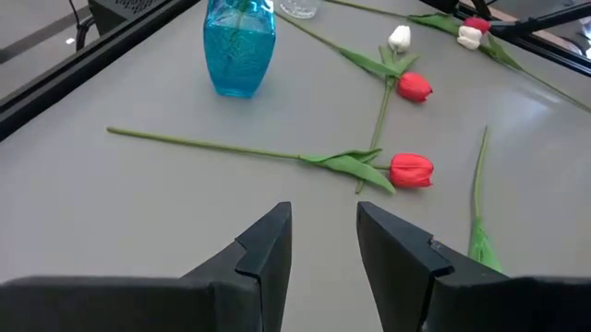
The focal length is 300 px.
Q: In this picture, the green stem at 389,83 is left of the gripper or right?
A: Right.
Q: In the wrist view, how should the gripper be shifted to sit in line with the blue vase at 238,24?
A: Left by 6.4 centimetres / up by 8.6 centimetres.
Q: To aim straight at the green stem at 389,83, how far up or down in the end effector's frame should the gripper travel?
A: Up by 2.5 centimetres.
Q: how far do I still have to push forward to be even with the blue vase at 238,24
A: About 19.9 centimetres.
